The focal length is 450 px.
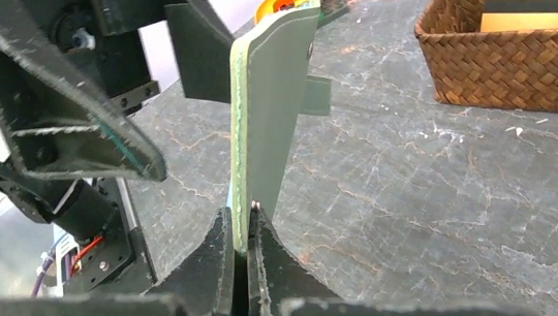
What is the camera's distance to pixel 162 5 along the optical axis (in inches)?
10.64

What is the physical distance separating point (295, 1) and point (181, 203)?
13.50 inches

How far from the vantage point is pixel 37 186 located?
458mm

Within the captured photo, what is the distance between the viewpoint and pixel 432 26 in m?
0.40

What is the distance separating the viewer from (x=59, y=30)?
9.05 inches

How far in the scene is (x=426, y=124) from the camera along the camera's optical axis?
0.41 metres

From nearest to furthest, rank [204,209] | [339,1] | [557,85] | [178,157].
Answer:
[557,85] < [204,209] < [178,157] < [339,1]

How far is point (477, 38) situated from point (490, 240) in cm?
14.8

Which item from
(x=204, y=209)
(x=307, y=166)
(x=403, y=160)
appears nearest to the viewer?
(x=403, y=160)

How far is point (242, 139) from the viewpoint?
10.9cm

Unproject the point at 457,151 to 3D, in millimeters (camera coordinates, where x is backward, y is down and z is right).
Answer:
(-379, -5, 146)

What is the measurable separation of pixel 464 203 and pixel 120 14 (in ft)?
0.90

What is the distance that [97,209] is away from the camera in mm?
528

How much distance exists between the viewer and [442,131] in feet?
1.31

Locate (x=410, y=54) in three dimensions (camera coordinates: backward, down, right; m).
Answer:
(-0.490, -0.111, 0.140)

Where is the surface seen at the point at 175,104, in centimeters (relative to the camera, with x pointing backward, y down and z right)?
(-69.2, -8.3, -16.4)

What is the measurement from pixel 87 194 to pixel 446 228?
1.302ft

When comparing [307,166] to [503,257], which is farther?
[307,166]

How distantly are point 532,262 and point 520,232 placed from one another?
0.076 ft

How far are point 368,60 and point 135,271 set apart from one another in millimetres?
352

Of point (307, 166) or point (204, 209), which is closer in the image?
point (307, 166)

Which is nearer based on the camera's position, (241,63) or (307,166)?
(241,63)

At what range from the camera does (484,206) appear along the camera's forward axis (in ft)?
1.10
